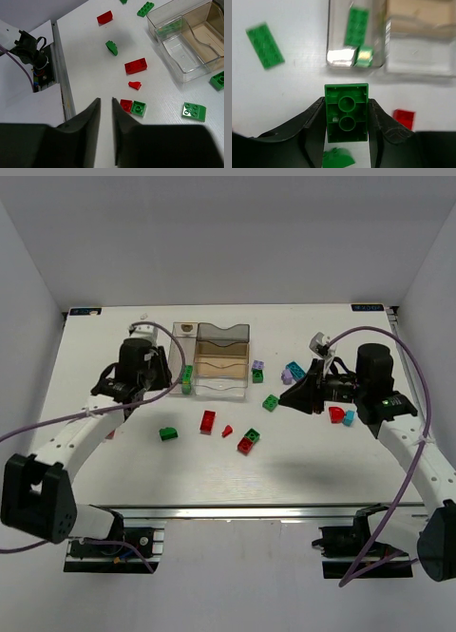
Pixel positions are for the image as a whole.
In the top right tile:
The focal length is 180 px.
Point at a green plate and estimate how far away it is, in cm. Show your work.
Pixel: (265, 46)
Opposite edges: (255, 25), (275, 65)
Apparent span = √((275 - 255)² + (65 - 25)²) = 45 px
Physical span ≈ 6.6 cm
Depth = focal length · physical span / apparent span = 180 · 6.6 / 45 = 26.4 cm
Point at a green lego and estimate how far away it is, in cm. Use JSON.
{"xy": [346, 114], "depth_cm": 13.8}
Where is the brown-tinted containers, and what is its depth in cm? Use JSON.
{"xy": [331, 26], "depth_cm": 29.5}
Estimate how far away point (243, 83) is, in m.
0.268
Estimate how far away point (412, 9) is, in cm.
32.1
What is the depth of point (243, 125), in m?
0.266
